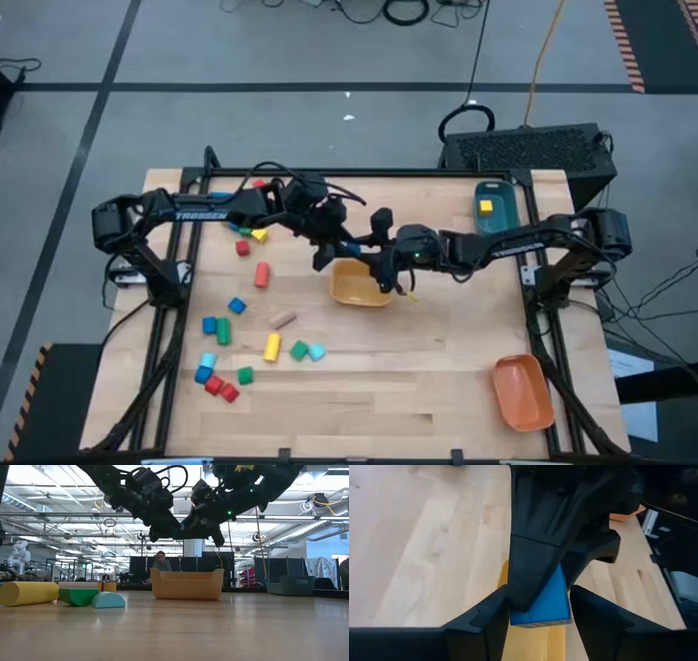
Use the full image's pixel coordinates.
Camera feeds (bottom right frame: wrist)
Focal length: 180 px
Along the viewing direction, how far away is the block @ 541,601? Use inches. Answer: 3.6 in
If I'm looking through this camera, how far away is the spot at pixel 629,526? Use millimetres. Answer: 513 mm
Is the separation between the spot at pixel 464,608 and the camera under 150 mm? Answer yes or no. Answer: No
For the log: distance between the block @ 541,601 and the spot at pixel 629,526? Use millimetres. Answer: 531 mm
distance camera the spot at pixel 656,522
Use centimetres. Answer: 62.7 cm
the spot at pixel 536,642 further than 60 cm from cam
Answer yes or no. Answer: No
